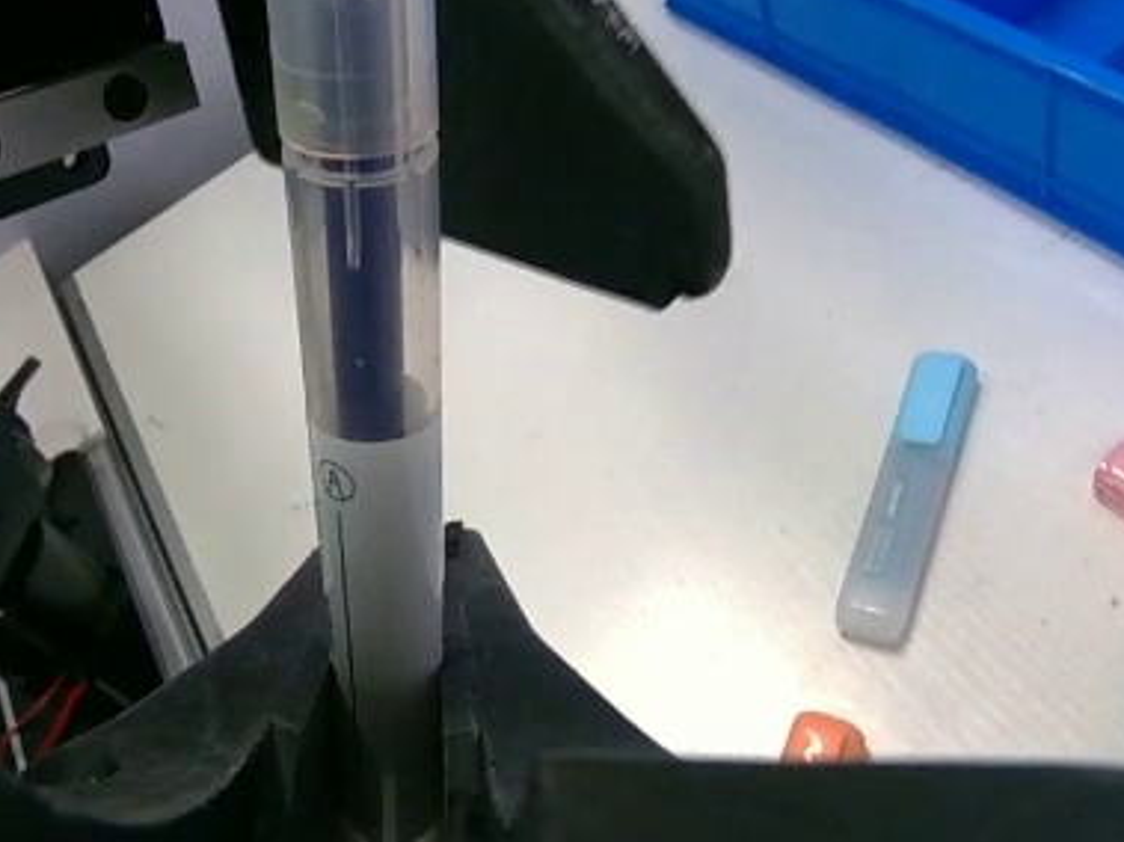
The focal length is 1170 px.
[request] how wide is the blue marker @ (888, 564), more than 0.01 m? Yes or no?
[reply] yes
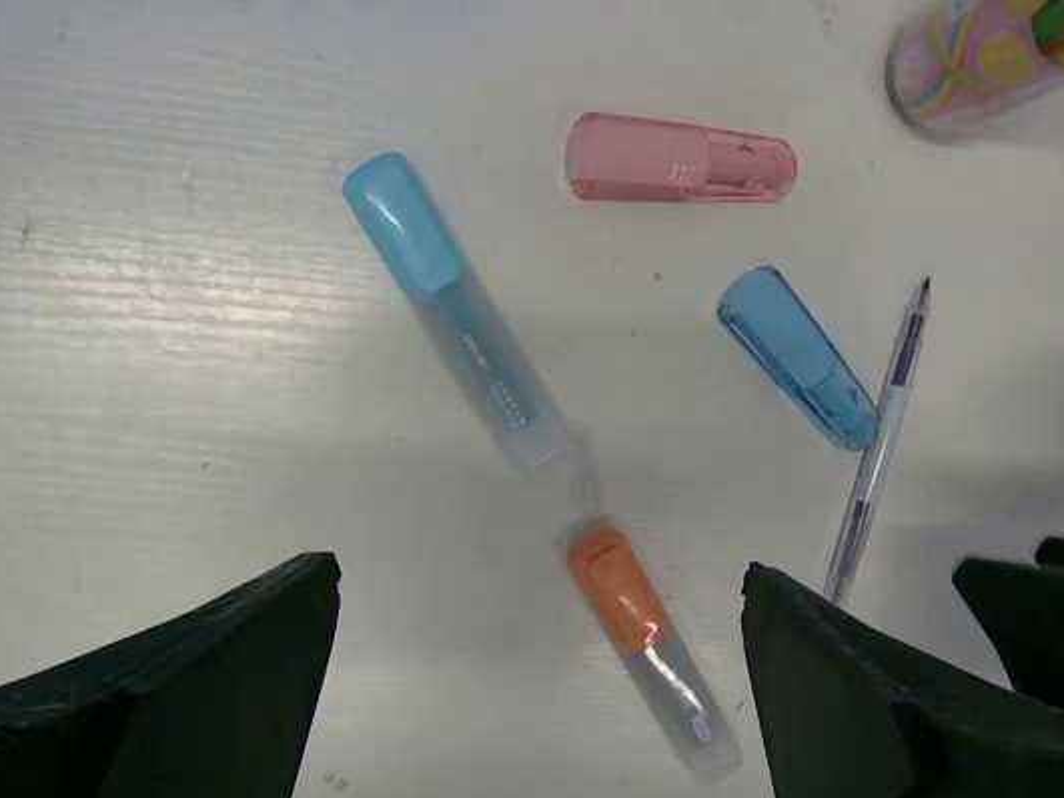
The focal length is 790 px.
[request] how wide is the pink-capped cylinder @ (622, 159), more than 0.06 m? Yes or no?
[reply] no
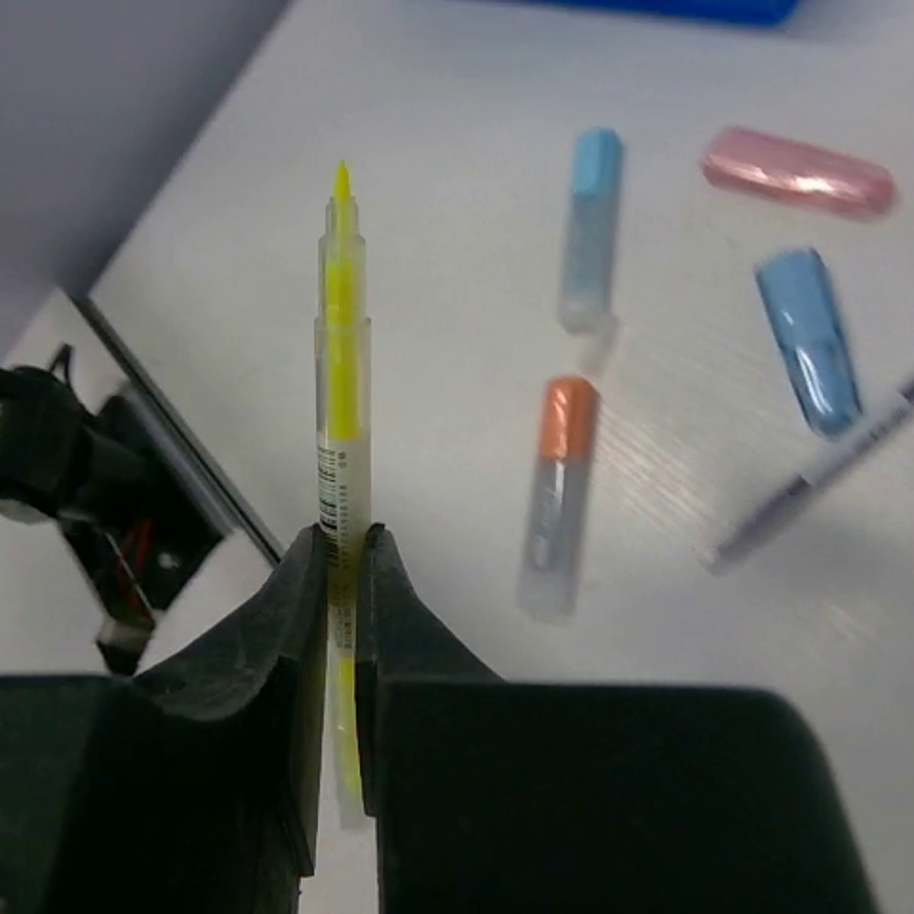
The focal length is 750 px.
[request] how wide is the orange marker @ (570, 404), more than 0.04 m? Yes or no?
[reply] no
